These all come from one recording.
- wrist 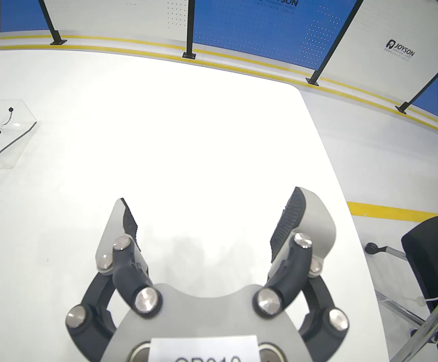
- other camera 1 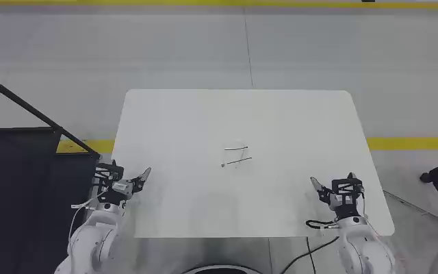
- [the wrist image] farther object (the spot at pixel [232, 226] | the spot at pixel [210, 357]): spot at pixel [232, 226]
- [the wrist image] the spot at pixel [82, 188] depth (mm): 201
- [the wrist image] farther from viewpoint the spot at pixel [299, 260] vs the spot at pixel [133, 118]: spot at pixel [133, 118]
